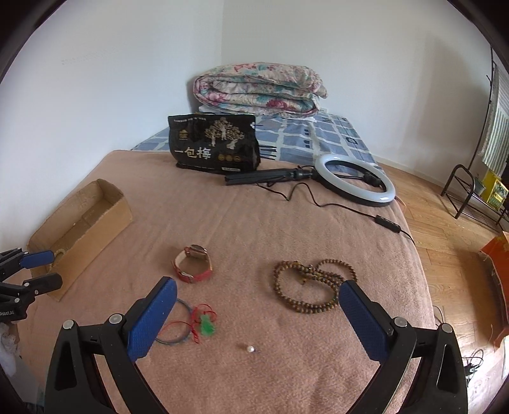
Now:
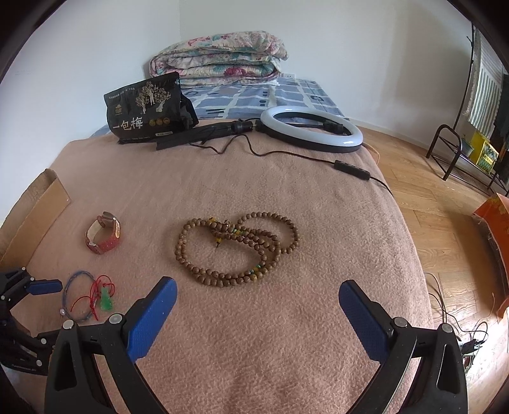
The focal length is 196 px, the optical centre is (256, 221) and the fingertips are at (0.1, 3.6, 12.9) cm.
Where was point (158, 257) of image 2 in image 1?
[257, 291]
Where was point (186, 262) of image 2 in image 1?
[285, 296]
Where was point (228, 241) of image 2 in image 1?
[311, 280]
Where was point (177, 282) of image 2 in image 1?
[275, 311]
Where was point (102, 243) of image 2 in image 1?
[199, 275]
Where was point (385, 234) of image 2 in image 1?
[409, 277]
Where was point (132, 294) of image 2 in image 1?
[236, 320]
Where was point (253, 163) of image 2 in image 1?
[317, 214]
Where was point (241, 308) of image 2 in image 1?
[324, 327]
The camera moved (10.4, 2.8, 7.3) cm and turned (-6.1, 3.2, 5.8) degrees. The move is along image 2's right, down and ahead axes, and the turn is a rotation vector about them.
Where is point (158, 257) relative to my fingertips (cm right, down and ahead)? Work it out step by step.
Same point in image 1: (257, 291)
Lens distortion: too large to triangulate
Depth ~ 19.8 cm
Right of the camera ~ -10.9 cm
Down from the camera ~ 4.1 cm
Offset = (right, down, depth) - fingertips = (-10.9, 4.1, 19.8) - (0.1, 3.6, 12.9) = (-11.0, 0.5, 6.9) cm
Between the fingers? no
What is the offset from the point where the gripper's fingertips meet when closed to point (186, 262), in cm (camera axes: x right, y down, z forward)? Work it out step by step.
Same point in image 1: (285, 296)
Lens distortion: too large to triangulate
Depth ~ 18.7 cm
Right of the camera ~ -7.0 cm
Down from the camera ~ 4.2 cm
Offset = (right, down, depth) - fingertips = (-7.0, 4.2, 18.7) - (0.1, 3.6, 12.9) = (-7.1, 0.6, 5.8) cm
Between the fingers? no
